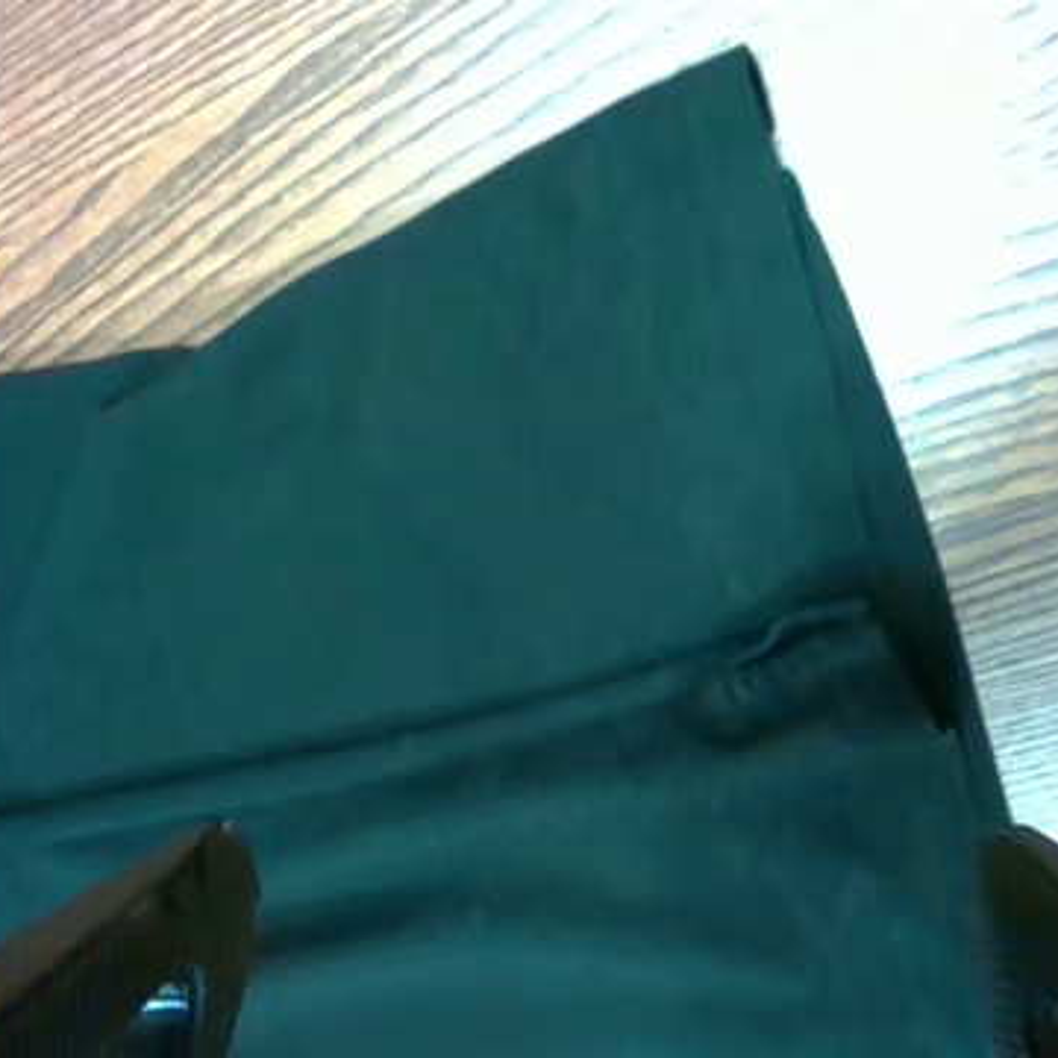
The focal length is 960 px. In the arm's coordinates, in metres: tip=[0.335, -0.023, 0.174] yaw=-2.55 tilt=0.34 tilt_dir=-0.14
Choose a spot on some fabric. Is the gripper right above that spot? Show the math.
Fabric: at (430, 577)
Where the gripper would land: (778, 524)
Offset right in the picture ≈ -0.108 m
Offset up in the picture ≈ -0.024 m
Picture right, in the arm's axes = (cos(yaw), sin(yaw)) = (cos(-2.55), sin(-2.55)) = (-0.830, -0.558)
Picture up, in the arm's axes = (-sin(yaw), cos(yaw)) = (0.558, -0.830)
Move = offset right × picture right + offset up × picture up = -0.108 × (-0.830, -0.558) + (-0.024) × (0.558, -0.830) = (0.076, 0.080) m
Target = tip + move = (0.335, -0.023) + (0.076, 0.080) = (0.411, 0.057) m
Length of the move = √(0.076² + 0.080²) = 0.110 m
Lined up (within 0.02 m)? 0.110 ≥ 0.02, so no
